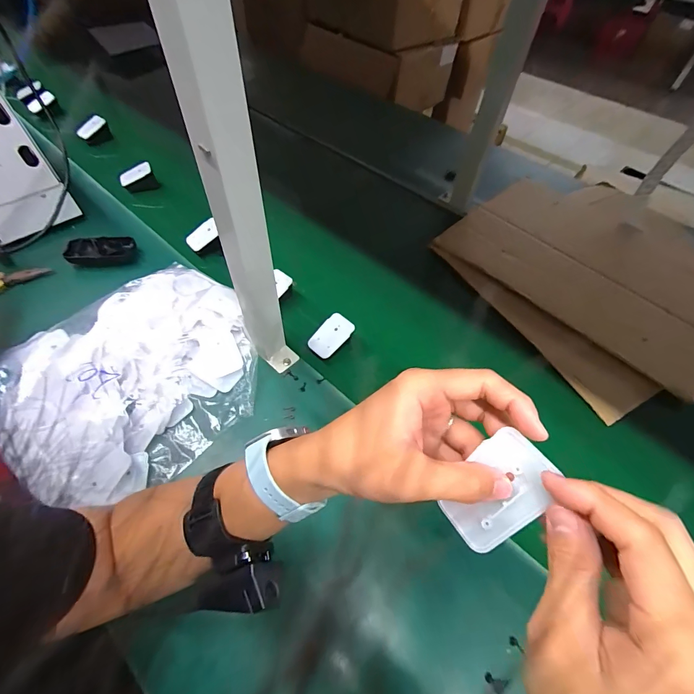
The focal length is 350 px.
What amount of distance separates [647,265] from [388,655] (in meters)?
0.800

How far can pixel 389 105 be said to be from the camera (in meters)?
1.243

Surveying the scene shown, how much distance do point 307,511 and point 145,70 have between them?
124.4 centimetres

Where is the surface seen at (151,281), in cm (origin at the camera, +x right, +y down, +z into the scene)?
(-30.3, -10.2, 54.7)

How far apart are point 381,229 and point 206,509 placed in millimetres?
728

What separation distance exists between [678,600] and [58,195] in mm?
958

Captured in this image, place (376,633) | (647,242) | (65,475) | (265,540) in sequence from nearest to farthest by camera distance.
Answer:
(265,540) < (376,633) < (65,475) < (647,242)

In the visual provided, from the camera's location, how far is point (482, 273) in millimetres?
647

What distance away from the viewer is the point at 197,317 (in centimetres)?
52.2

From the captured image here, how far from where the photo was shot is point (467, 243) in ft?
2.193

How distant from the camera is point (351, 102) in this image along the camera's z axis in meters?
1.273

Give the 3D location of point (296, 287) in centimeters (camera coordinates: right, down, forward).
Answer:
(-8.7, -10.3, 61.3)

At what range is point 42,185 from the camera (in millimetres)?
660

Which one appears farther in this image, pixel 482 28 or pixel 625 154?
pixel 625 154

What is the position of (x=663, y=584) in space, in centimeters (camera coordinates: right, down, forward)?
(12.4, 9.3, 13.8)

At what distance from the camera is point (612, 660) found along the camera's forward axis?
14.3cm

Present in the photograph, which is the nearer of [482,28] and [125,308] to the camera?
[125,308]

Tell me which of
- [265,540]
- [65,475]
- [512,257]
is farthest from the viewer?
[512,257]

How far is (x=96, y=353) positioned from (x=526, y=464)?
0.525 m

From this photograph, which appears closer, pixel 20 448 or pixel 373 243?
pixel 20 448

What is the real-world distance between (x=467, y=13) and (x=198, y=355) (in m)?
1.576

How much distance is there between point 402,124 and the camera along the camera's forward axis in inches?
49.71

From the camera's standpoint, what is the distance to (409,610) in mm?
365
